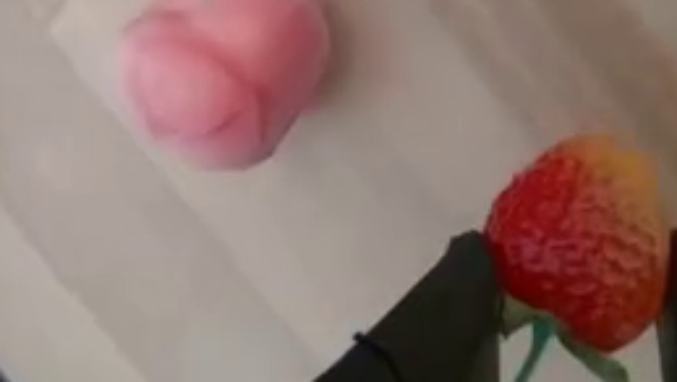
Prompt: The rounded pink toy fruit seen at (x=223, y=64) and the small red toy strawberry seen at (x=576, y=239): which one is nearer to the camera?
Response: The small red toy strawberry.

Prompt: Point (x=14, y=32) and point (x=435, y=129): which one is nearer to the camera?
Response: Point (x=435, y=129).

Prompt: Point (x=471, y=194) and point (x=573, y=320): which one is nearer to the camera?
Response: Point (x=573, y=320).

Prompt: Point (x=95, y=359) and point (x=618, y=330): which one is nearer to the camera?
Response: Point (x=618, y=330).

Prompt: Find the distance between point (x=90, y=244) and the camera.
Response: 7.6 inches.

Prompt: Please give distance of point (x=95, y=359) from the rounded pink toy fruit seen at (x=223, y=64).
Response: 4.3 inches.

